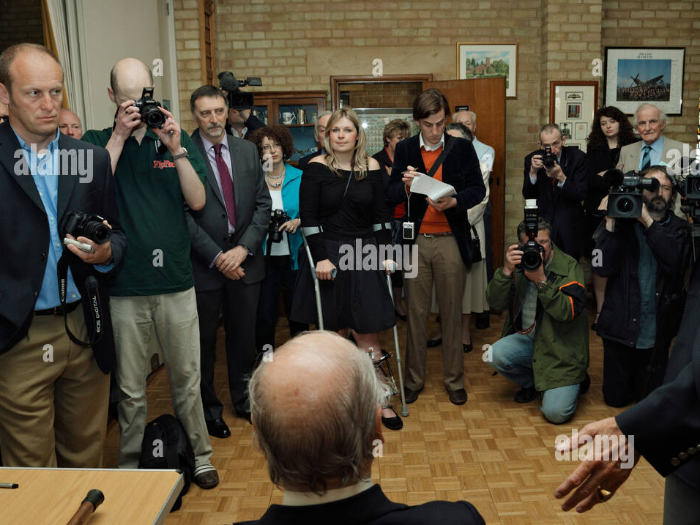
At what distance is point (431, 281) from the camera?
404 cm

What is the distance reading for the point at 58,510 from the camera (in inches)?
55.8

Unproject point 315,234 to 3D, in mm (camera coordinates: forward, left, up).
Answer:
(3770, 196, 159)

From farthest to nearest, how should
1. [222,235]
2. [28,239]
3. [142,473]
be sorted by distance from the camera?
[222,235] → [28,239] → [142,473]

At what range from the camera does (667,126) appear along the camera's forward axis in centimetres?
708

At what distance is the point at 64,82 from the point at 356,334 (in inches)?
94.4

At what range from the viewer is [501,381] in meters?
4.37

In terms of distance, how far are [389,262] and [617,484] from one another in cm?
262

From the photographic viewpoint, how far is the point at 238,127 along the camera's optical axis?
202 inches

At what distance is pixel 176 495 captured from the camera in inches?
58.6

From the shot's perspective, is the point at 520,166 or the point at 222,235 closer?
the point at 222,235

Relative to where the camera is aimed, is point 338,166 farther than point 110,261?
Yes

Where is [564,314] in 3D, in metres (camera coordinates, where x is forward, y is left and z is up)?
(3.55, -1.21, -0.29)

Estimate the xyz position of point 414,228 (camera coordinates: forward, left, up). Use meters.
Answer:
(3.91, -0.39, 0.21)

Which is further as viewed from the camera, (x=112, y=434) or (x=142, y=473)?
(x=112, y=434)

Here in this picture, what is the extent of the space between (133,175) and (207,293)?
2.79ft

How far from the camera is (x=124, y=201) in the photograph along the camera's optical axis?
2875 millimetres

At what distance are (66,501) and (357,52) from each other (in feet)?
20.3

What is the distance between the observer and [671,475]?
1.30m

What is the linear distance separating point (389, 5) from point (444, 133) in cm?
334

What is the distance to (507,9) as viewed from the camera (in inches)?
270

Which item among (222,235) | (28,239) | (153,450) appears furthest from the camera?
(222,235)

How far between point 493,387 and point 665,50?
15.7 feet
